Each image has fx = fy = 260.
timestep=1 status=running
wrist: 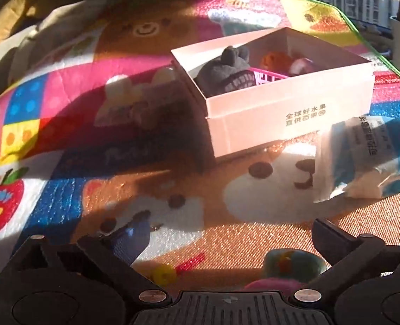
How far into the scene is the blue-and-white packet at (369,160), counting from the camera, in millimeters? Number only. 159
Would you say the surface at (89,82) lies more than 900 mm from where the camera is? No
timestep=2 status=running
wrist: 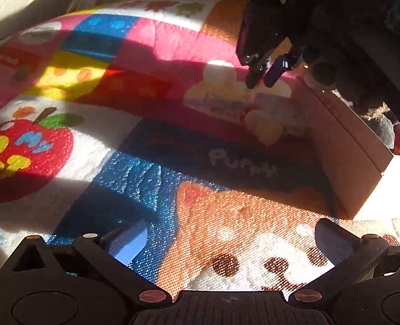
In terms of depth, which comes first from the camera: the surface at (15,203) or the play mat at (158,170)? surface at (15,203)
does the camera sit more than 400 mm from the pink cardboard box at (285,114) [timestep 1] No
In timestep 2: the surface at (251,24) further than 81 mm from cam Yes
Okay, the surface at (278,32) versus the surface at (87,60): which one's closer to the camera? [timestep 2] surface at (278,32)
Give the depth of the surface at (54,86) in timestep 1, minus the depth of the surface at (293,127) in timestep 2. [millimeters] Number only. 116
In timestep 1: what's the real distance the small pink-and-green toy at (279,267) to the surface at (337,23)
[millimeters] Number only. 529
